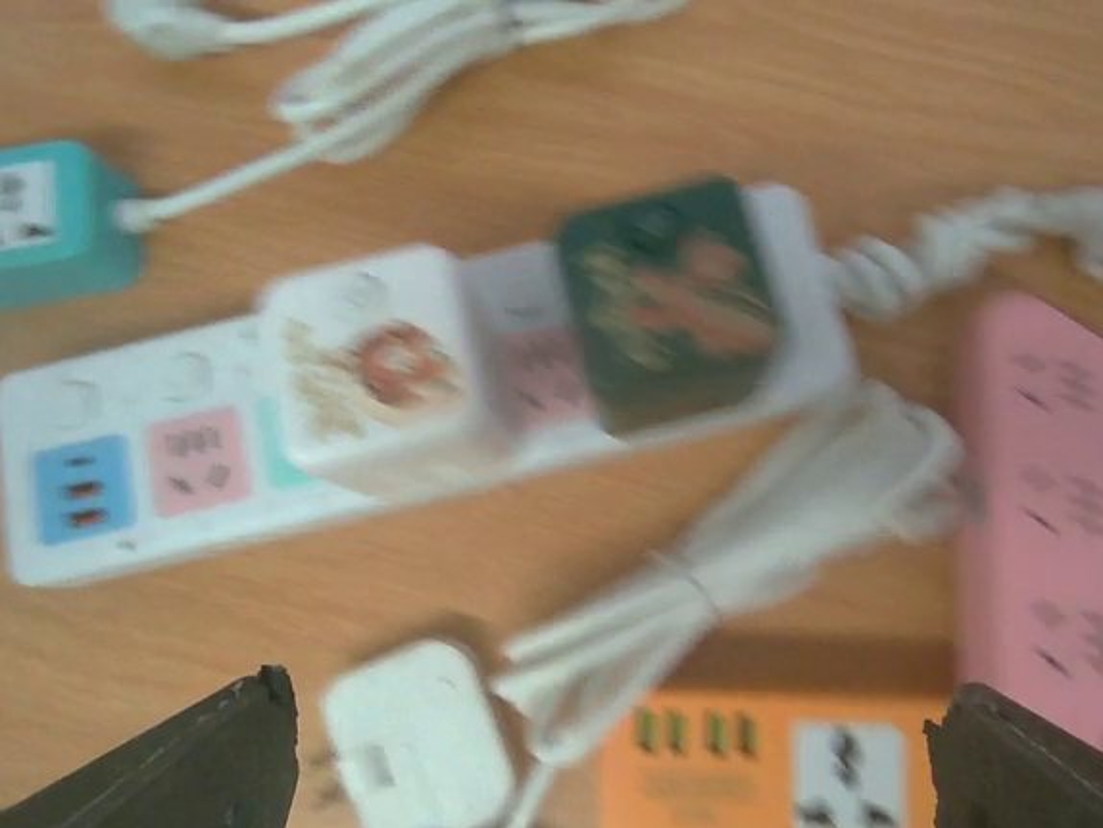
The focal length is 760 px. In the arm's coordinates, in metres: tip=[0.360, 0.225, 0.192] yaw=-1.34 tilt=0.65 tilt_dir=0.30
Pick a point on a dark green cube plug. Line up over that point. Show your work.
Dark green cube plug: pixel (667, 298)
Going straight down, the gripper lands at: (641, 653)
Offset right in the picture ≈ 0.009 m
Offset up in the picture ≈ 0.095 m
Picture right, in the arm's axes = (cos(yaw), sin(yaw)) = (cos(-1.34), sin(-1.34)) = (0.229, -0.973)
Picture up, in the arm's axes = (-sin(yaw), cos(yaw)) = (0.973, 0.229)
Move = offset right × picture right + offset up × picture up = 0.009 × (0.229, -0.973) + 0.095 × (0.973, 0.229) = (0.094, 0.013) m
Target = tip + move = (0.360, 0.225) + (0.094, 0.013) = (0.454, 0.238) m
Distance to move = √(0.094² + 0.013²) = 0.095 m
Lined up to begin with (within 0.02 m)? 0.095 ≥ 0.02, so no
